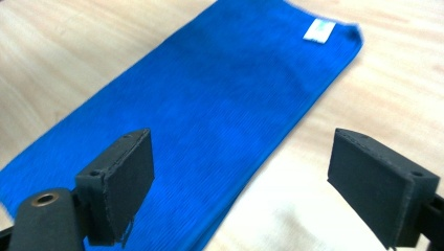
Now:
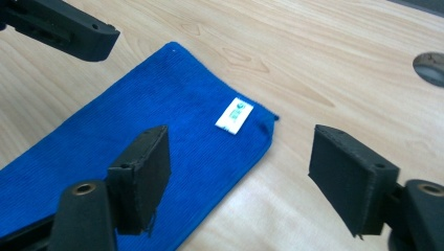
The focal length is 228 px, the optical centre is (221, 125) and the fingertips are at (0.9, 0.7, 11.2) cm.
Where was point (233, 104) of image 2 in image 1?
[316, 22]
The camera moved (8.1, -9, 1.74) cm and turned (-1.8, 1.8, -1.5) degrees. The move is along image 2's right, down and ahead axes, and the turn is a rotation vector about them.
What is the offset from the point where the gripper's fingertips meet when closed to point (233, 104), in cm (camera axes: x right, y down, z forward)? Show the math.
Same point in image 1: (316, 22)
Lens distortion: small
With the camera's turn undone = (316, 22) rotated by (1.8, -1.8, 1.5) degrees = (312, 17)
Shift in y = 17 - 104 = -87 px
Pixels from centre = 17 - 125 = -108 px
Depth = (focal length * move down - pixels from centre * move ahead) / shift = (228 * (-9) - (-108) * 1.74) / (-87) = (-2052 - (-187.92)) / (-87) = -1864.08 / (-87) = 21.4 cm
Right of the camera = (x - centre x) * depth / focal length = (233 - 221) * 21.4 / 228 = 1.1 cm
Down from the camera = (y - centre y) * depth / focal length = (104 - 125) * 21.4 / 228 = -2.0 cm
From the fingertips = (right, down, depth) - fingertips = (1.1, -2.0, 21.4) - (0.9, 0.7, 11.2) = (0.2, -2.7, 10.2) cm
Would closing now pinch that exact spot? no
